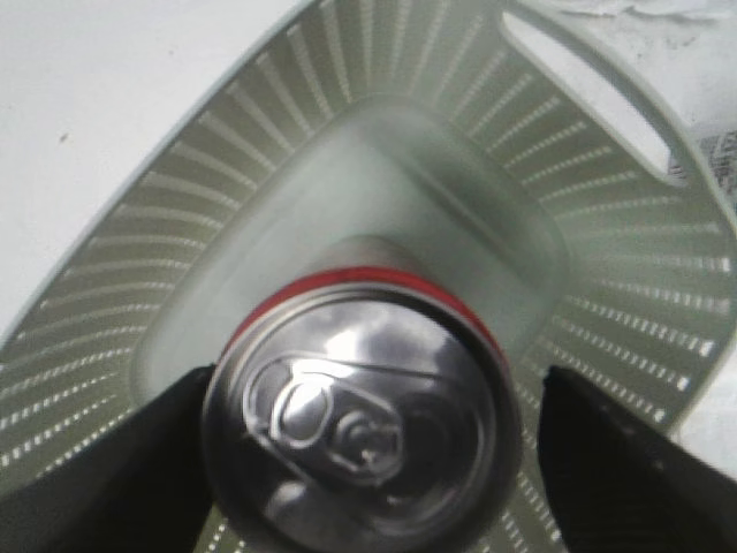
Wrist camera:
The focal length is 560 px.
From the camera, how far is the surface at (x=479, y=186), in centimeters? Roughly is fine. Approx. 22 centimeters.
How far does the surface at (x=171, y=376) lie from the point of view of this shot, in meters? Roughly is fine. Approx. 0.23 meters.
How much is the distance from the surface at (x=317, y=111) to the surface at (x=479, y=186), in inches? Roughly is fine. Approx. 3 inches.
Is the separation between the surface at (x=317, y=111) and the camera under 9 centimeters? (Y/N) N.
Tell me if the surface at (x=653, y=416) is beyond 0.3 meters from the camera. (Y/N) N.
